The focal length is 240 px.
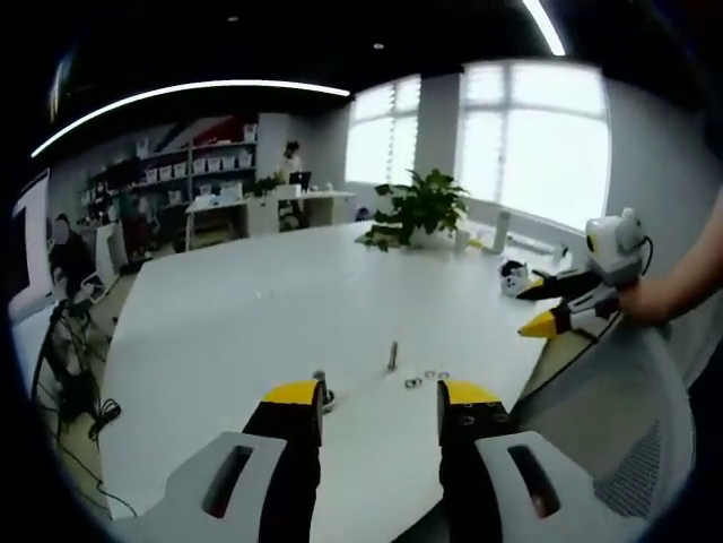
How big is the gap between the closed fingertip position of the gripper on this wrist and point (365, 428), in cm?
21.8

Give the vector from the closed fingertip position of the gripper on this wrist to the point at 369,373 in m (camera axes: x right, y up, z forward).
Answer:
(-0.009, -0.110, 0.252)

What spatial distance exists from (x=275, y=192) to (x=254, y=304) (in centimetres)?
280.7

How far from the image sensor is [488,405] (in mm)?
75

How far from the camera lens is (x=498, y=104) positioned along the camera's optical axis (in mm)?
1884

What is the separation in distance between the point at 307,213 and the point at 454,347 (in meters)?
3.814

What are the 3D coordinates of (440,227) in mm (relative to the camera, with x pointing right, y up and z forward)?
(289, 223, 1054)

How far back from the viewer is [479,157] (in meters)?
2.271

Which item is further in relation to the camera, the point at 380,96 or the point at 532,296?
the point at 380,96

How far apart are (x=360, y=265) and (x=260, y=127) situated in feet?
17.313

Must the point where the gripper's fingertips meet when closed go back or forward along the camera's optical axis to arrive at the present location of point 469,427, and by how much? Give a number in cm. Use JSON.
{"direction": "back", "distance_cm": 5.9}

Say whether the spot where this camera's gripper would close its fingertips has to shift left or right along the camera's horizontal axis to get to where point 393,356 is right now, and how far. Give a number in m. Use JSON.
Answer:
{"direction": "right", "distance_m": 0.031}

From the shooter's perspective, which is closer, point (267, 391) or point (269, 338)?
point (267, 391)

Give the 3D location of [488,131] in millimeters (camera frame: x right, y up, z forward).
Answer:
(1240, 1606, 2091)

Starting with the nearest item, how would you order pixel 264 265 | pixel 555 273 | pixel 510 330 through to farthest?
pixel 510 330 < pixel 264 265 < pixel 555 273

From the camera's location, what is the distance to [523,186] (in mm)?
2000

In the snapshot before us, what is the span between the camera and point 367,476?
0.210m

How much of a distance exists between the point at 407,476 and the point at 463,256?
93.1cm

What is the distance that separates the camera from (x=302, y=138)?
475.2cm

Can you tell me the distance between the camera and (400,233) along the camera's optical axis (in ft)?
3.111

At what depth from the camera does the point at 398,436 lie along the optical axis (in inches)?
10.58

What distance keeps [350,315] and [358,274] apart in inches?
8.98

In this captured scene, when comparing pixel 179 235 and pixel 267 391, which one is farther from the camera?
pixel 179 235

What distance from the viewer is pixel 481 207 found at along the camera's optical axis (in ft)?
7.887

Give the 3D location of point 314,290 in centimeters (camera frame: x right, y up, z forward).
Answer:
(-16.6, -3.5, 62.5)

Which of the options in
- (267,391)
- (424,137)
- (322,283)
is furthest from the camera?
(424,137)

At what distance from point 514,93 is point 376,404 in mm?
2986
